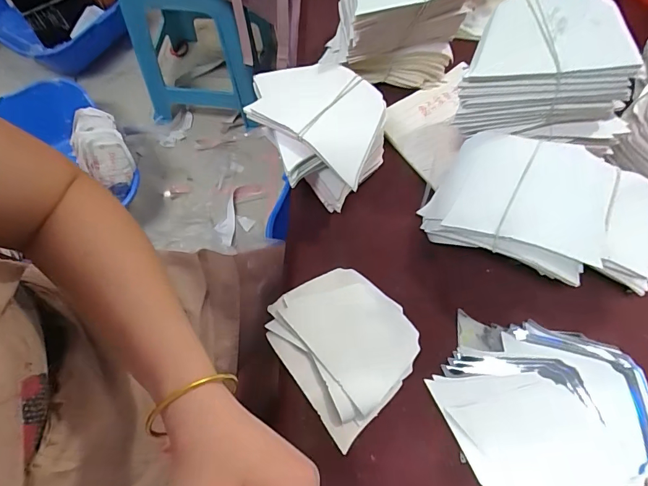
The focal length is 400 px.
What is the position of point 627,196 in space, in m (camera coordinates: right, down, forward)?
(0.266, -0.041, 0.359)

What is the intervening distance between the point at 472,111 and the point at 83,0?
142.9 cm

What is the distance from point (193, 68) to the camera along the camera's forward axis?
131.2cm

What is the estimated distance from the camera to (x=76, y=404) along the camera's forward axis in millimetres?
298

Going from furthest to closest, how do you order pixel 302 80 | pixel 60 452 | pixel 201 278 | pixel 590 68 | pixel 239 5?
pixel 239 5 → pixel 201 278 → pixel 302 80 → pixel 590 68 → pixel 60 452

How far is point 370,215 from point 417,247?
58 mm

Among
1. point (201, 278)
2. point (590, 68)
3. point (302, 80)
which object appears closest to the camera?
point (590, 68)

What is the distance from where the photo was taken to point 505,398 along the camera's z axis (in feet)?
1.12

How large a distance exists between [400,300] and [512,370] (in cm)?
11.1

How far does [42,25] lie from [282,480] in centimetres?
159.2

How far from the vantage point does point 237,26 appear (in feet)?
3.00

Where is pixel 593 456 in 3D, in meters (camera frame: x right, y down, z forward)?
(0.208, 0.165, 0.316)

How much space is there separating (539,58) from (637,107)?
0.16m

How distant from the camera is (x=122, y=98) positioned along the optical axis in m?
1.31

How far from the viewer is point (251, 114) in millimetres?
390

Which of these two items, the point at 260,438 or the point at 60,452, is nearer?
the point at 260,438

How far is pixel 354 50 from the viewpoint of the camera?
1.383 ft

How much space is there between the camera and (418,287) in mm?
394

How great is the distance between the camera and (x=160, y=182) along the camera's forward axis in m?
1.19

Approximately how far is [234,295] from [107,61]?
114.1 cm

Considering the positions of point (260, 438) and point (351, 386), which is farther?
point (351, 386)

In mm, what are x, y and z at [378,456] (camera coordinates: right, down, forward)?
(46, 178, 337)

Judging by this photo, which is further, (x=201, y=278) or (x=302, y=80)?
(x=201, y=278)
